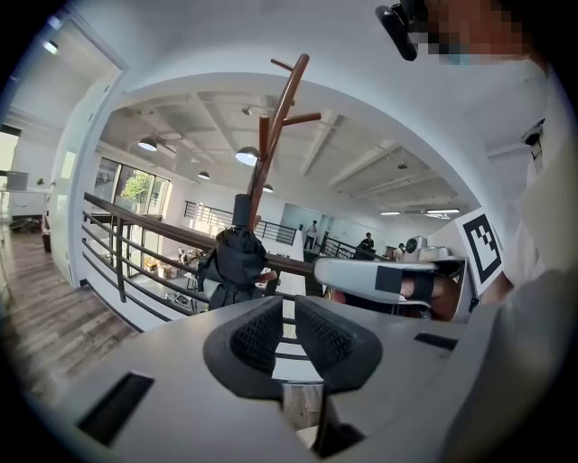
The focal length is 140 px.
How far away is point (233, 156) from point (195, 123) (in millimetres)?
2067

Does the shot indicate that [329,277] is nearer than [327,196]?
Yes

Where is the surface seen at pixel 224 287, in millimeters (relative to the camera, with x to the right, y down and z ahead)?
(-122, 107, 235)

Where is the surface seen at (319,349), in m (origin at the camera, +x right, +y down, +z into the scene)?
(0.021, 0.083, 0.076)

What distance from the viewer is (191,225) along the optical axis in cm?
555.2

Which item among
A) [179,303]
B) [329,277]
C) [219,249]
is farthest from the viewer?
[179,303]

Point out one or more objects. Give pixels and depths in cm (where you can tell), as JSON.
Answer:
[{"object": "umbrella", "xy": [237, 263], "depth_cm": 23.1}, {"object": "rack pole", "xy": [270, 146]}]

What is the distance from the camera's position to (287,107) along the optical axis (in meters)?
0.270

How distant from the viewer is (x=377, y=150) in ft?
9.219

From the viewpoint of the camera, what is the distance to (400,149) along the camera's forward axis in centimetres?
226.1

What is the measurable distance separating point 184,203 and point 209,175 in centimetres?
176.2

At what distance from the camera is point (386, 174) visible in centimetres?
358.4

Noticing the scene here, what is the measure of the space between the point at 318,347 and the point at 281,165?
589.4 centimetres

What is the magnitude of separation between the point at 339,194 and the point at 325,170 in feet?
4.585

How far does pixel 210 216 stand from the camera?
566.7 centimetres

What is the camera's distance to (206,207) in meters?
5.533

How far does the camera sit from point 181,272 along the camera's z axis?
16.705ft

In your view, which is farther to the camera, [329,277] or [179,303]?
[179,303]
